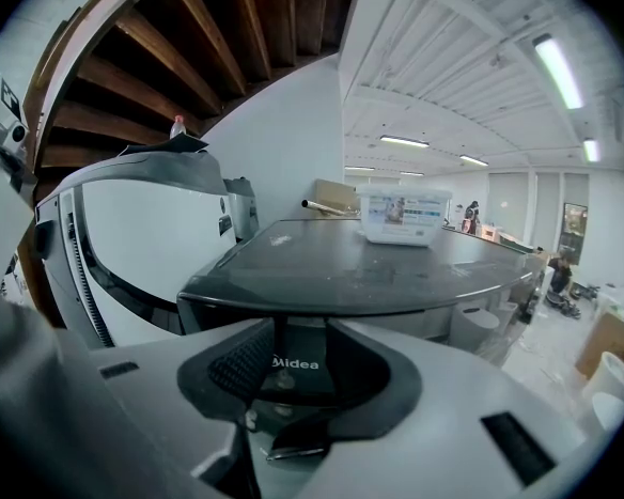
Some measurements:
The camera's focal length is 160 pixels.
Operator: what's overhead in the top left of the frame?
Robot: That's the underside of a wooden staircase.
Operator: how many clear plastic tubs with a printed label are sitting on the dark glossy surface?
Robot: Just one.
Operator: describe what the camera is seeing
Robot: A wide fisheye view over a gripper shows a dark glossy surface with a plastic tub on it, white machines and wooden stairs to the left, and a bright, cluttered room with a white ceiling to the right.
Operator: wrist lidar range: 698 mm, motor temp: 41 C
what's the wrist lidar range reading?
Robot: The wrist lidar range reads 698 mm.
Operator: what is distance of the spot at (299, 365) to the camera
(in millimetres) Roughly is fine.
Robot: 116 millimeters
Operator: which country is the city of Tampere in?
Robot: Tampere is in Finland.
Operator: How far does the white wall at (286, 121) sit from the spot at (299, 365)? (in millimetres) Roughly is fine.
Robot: 1721 millimeters
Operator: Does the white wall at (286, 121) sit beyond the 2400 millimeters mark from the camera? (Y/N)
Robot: N
